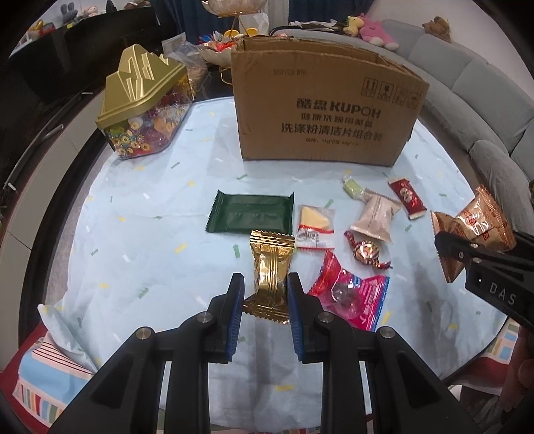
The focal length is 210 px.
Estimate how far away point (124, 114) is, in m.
0.220
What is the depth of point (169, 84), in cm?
26.3
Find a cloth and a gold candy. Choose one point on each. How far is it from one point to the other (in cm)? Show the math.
Cloth: pixel (145, 262), depth ≈ 20.0 cm
Gold candy: pixel (271, 249), depth ≈ 13.0 cm
Gap in the image plane ≈ 14.0 cm
Depth gap = 20.0 - 13.0 = 7.0 cm
Total distance = √(gap in the image plane² + depth gap²) = √(14.0² + 7.0²) = 15.7 cm
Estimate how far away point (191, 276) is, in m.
0.193
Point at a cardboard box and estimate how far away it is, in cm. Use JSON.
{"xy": [310, 100], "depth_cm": 18.7}
